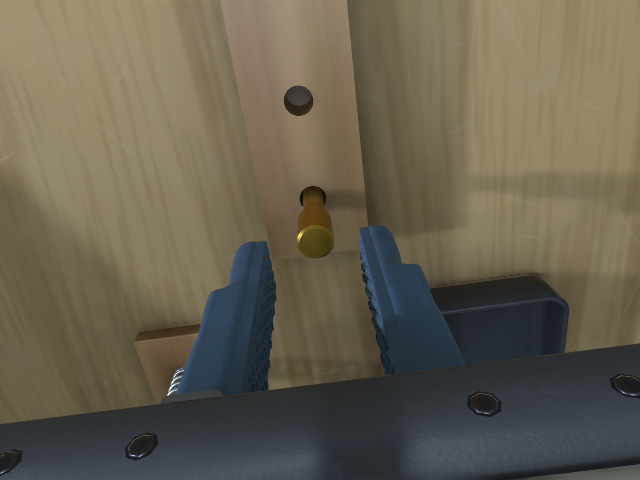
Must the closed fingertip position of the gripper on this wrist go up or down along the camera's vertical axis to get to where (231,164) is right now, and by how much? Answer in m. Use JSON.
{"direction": "up", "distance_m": 0.044}

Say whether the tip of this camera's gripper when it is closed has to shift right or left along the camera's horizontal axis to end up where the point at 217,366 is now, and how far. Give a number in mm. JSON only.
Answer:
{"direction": "left", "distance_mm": 21}

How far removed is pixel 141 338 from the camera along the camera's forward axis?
27.2cm

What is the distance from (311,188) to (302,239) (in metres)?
0.048

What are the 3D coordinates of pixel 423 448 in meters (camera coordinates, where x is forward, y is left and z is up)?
(0.063, -0.014, -0.028)

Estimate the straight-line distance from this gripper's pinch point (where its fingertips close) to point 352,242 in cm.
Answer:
6.5

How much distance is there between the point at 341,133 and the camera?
20.3 centimetres

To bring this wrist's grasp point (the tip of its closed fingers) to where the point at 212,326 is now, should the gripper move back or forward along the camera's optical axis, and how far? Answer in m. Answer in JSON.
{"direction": "back", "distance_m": 0.047}

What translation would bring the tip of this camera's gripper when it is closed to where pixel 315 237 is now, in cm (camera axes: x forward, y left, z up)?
(1.0, 0.0, 0.8)

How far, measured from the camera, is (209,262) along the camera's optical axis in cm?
26.0

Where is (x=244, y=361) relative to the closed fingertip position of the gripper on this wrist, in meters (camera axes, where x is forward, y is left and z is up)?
(-0.060, 0.015, -0.020)

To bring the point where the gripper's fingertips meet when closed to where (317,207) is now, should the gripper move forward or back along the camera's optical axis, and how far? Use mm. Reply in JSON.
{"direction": "forward", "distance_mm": 24}

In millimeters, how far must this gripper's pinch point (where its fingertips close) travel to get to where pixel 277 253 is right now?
67

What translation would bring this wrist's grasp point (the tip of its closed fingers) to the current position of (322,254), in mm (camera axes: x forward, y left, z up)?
(13, -2, 1)

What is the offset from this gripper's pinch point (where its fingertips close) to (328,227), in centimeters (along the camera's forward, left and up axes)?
(1.2, -0.5, 1.1)

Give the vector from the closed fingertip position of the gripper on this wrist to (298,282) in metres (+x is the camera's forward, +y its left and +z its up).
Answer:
(0.104, 0.011, -0.018)

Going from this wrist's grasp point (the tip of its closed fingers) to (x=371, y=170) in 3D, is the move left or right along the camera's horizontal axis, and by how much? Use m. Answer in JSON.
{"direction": "right", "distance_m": 0.028}

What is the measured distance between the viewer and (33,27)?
20.6 cm
